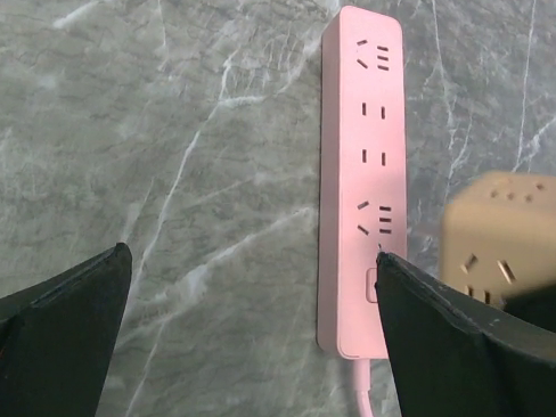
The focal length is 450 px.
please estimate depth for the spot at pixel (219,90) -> Maybe 0.235 metres.
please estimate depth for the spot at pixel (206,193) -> Maybe 0.223 metres.
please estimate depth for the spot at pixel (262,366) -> Maybe 0.228 metres.
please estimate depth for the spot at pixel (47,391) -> Maybe 0.095 metres.
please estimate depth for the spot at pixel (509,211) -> Maybe 0.159 metres.
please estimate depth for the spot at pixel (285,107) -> Maybe 0.260 metres.
